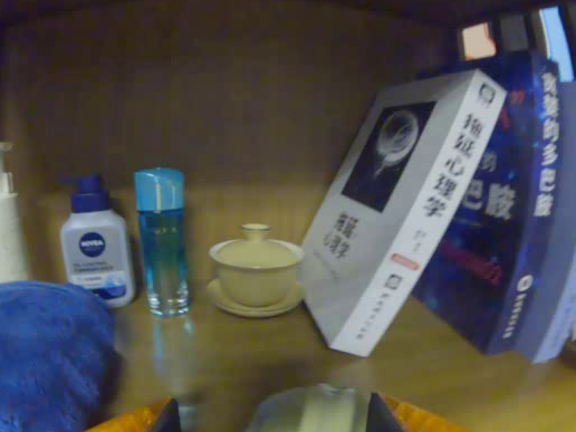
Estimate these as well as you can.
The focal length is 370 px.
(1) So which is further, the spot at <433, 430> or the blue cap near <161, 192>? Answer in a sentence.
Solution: Of the spot at <433, 430> and the blue cap near <161, 192>, the camera is farther from the blue cap near <161, 192>.
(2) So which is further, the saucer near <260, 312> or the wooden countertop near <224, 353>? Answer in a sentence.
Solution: Of the saucer near <260, 312> and the wooden countertop near <224, 353>, the camera is farther from the saucer.
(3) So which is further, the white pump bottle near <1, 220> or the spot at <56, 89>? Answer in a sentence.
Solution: Of the white pump bottle near <1, 220> and the spot at <56, 89>, the camera is farther from the spot at <56, 89>.
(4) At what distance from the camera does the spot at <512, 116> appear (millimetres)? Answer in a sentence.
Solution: The spot at <512, 116> is at a depth of 217 millimetres.
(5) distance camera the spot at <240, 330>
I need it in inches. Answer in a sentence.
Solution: The camera sees the spot at <240, 330> at a depth of 10.5 inches.
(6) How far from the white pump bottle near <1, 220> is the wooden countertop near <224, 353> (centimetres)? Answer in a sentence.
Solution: The actual distance between the wooden countertop near <224, 353> and the white pump bottle near <1, 220> is close to 23.7 centimetres.
